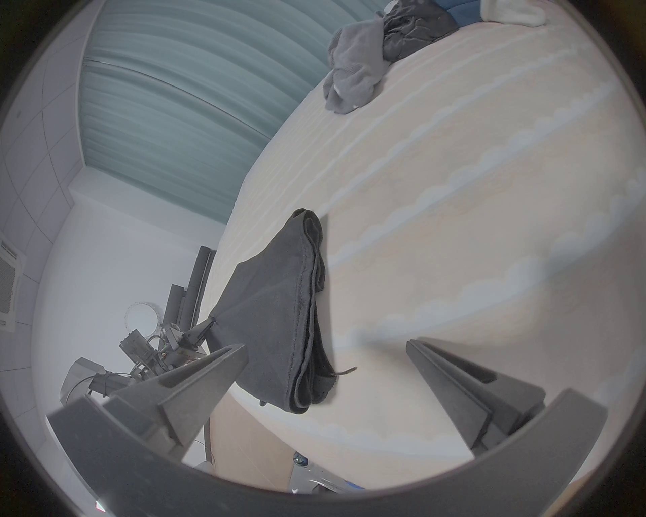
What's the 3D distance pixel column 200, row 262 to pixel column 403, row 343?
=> Approximately 2.653 m.
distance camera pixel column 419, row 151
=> Approximately 0.128 m.
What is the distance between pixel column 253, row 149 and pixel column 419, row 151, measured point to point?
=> Approximately 1.778 m.
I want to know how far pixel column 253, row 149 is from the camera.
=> Approximately 1.433 m.
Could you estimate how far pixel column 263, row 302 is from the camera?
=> Approximately 0.200 m.
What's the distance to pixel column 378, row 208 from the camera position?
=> Approximately 0.146 m.
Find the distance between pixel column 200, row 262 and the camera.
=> Approximately 2.100 m.
